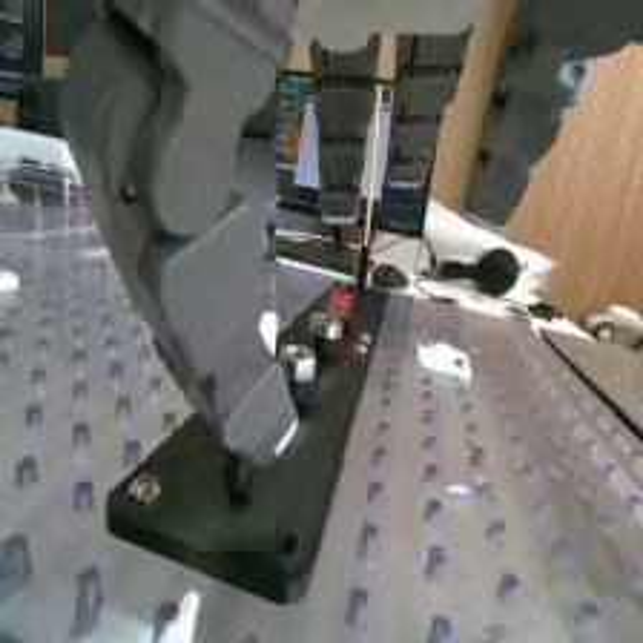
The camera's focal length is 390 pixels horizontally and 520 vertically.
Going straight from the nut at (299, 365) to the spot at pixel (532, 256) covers 117.0 centimeters.
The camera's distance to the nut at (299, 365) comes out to 20.1 centimeters.
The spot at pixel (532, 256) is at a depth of 117.2 centimeters.
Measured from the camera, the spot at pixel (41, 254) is 39.3 centimeters away.
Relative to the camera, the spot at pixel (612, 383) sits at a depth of 35.3 centimeters.
